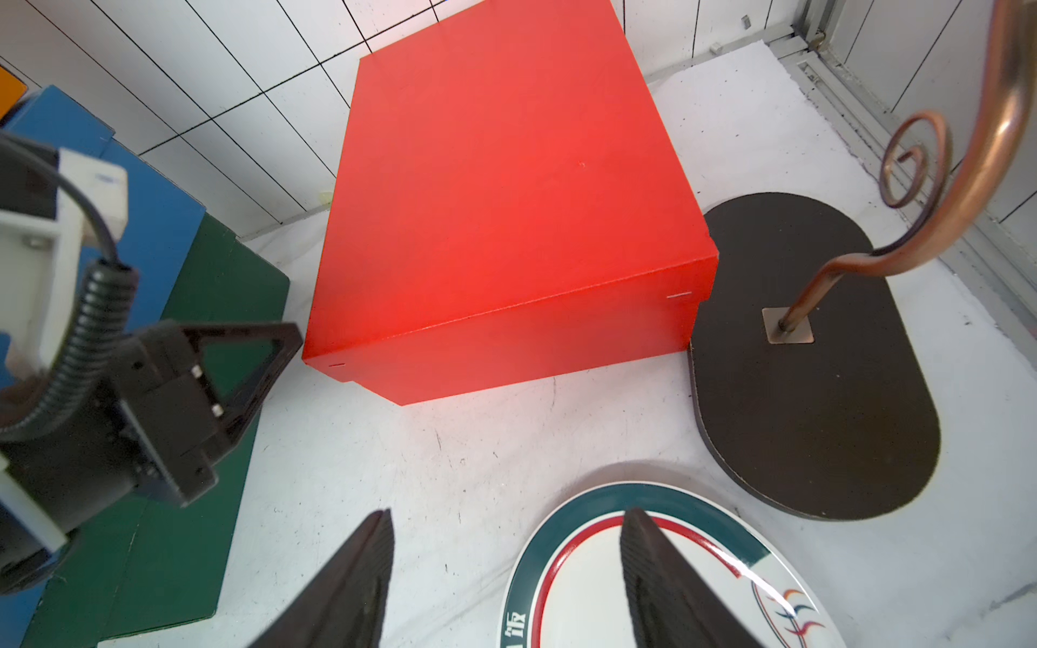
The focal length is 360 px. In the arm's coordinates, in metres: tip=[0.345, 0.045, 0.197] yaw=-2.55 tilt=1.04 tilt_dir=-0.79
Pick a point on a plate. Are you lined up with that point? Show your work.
Plate: pixel (590, 494)
Spot straight below the gripper: (587, 548)
Error right in the picture ≈ 0.006 m
Error up in the picture ≈ 0.029 m
Picture right, in the arm's axes = (cos(yaw), sin(yaw)) = (cos(-2.55), sin(-2.55)) = (-0.830, -0.558)
Picture up, in the arm's axes = (-sin(yaw), cos(yaw)) = (0.558, -0.830)
Move = error right · picture right + error up · picture up = 0.006 · (-0.830, -0.558) + 0.029 · (0.558, -0.830) = (0.011, -0.027) m
Target = tip + move = (0.345, 0.045) + (0.011, -0.027) = (0.356, 0.018) m
Distance to move = √(0.011² + (-0.027)²) = 0.029 m
Lined up (within 0.02 m)? 0.029 ≥ 0.02, so no
